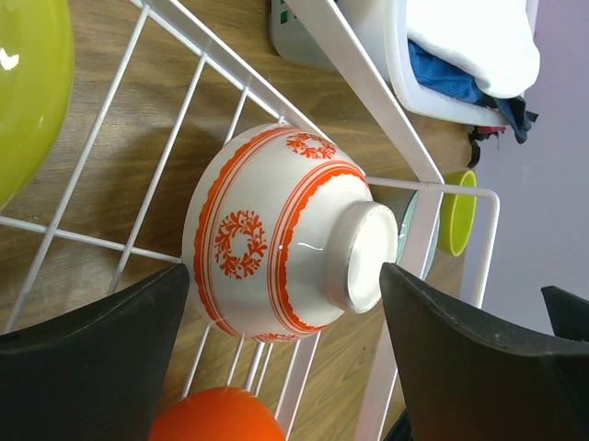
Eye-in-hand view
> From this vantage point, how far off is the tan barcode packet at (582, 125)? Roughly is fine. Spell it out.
Not in view.
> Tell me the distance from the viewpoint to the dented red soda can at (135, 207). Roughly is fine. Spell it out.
Not in the image.
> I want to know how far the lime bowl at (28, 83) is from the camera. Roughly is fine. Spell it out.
Sixty-five millimetres.
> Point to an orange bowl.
(216, 415)
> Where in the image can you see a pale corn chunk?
Pale corn chunk not found.
